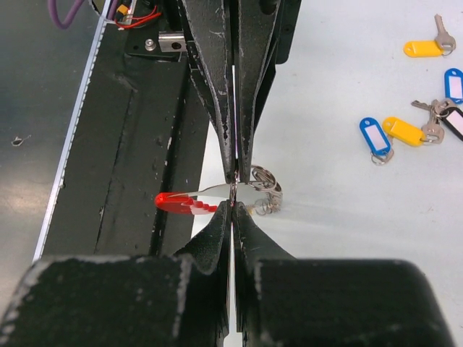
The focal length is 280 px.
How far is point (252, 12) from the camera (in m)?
0.119
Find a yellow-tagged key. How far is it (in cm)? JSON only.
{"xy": [394, 126], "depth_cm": 32.4}
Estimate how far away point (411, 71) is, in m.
0.344
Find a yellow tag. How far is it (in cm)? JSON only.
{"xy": [414, 48], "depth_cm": 34.5}
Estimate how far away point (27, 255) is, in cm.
31.1
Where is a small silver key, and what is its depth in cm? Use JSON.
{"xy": [445, 41], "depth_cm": 34.7}
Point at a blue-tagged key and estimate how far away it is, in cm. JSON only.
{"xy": [378, 142], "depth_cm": 32.1}
